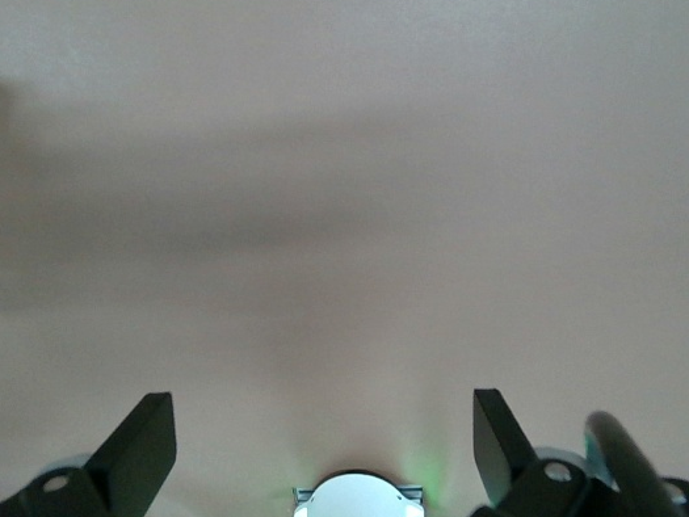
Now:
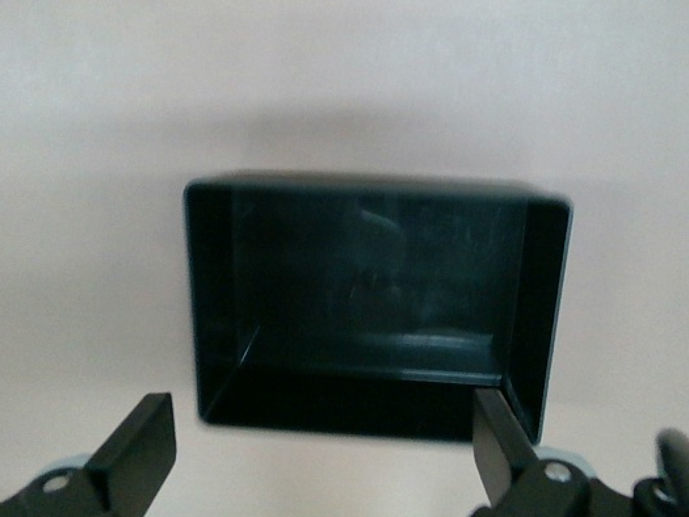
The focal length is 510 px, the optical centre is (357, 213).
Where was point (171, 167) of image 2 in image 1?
[149, 72]
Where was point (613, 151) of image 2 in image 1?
[555, 14]
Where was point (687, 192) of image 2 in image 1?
[627, 47]
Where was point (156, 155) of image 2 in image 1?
[134, 62]
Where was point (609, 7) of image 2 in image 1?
out of view
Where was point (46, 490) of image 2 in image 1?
on the gripper
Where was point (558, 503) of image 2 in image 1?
on the gripper
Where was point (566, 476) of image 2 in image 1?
on the gripper
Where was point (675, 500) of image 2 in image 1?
on the gripper
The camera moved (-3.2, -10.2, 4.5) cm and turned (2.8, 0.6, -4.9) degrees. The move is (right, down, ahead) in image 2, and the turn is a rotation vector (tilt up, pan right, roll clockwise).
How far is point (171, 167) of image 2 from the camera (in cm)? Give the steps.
Match in image 1: (149, 72)
Lens distortion: small
Corrected for the turn = (149, 72) rotated by (-2.8, -0.6, 4.9) degrees = (157, 81)
Parallax in y = 81 - 167 = -86 px
Pixels from centre = 81 - 213 = -132 px
Depth = (focal length * move down - pixels from centre * move ahead) / parallax = (510 * (-10.2) - (-132) * 4.5) / (-86) = (-5202 - (-594)) / (-86) = -4608 / (-86) = 53.6 cm
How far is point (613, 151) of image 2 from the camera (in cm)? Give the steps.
Match in image 1: (555, 14)
Lens distortion: small
Corrected for the turn = (555, 14) rotated by (-2.8, -0.6, 4.9) degrees = (560, 60)
Parallax in y = 60 - 151 = -91 px
Pixels from centre = 60 - 213 = -153 px
Depth = (focal length * move down - pixels from centre * move ahead) / parallax = (510 * (-10.2) - (-153) * 4.5) / (-91) = (-5202 - (-688.5)) / (-91) = -4513.5 / (-91) = 49.6 cm
